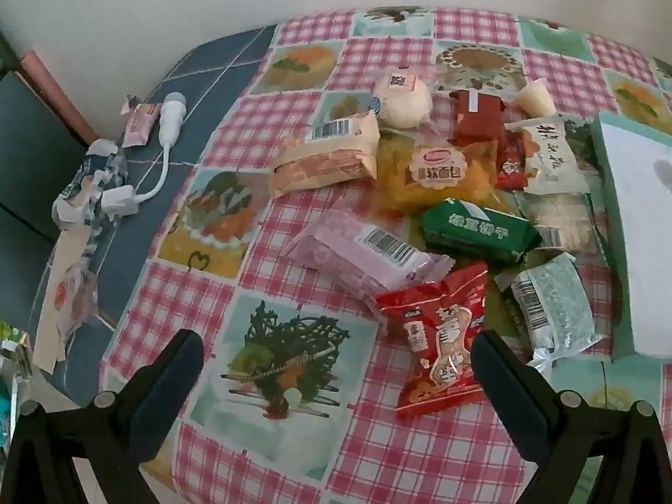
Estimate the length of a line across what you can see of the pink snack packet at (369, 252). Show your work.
Physical span: about 4.8 cm
Opposite edges: (351, 294), (381, 228)
Span in pixels = sqrt((381 - 351)^2 + (294 - 228)^2) = 72 px
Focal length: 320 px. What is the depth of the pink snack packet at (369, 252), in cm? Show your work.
Distance = focal length * physical span / span in pixels = 320 * 4.8 / 72 = 21.3 cm
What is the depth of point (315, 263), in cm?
24.7
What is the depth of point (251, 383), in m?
0.211
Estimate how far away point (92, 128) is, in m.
1.082
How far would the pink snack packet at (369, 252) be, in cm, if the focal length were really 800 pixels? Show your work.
Distance = focal length * physical span / span in pixels = 800 * 4.8 / 72 = 53.3 cm
